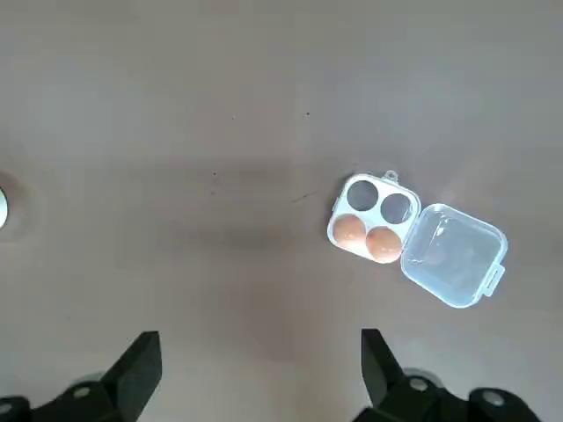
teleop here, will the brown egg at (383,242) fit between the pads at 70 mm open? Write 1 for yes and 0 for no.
1
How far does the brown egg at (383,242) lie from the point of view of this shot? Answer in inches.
16.3 in
